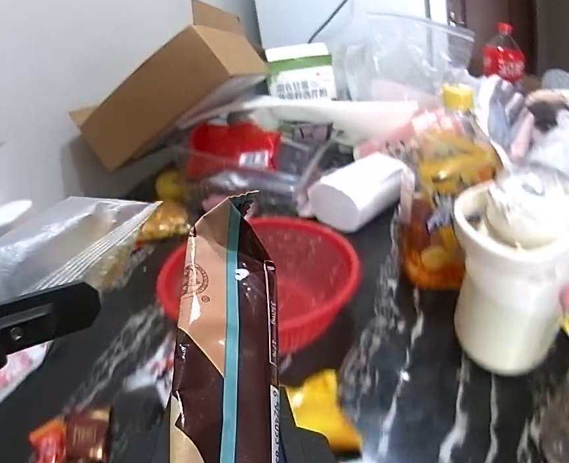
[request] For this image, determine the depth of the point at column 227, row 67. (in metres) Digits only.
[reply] 0.476
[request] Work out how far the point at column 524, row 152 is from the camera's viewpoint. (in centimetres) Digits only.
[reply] 57.1
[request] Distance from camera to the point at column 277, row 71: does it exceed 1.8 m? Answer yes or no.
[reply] No.
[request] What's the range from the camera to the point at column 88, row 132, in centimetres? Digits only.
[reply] 52.7
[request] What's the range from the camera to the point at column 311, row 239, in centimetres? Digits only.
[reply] 41.5
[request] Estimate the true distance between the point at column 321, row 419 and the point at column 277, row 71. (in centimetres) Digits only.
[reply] 64.8
